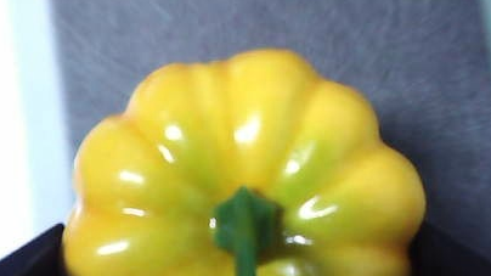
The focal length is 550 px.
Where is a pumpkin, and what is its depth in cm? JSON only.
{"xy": [246, 172], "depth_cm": 10.9}
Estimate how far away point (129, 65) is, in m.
0.209
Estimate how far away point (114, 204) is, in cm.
11.0
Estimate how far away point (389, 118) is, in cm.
19.4
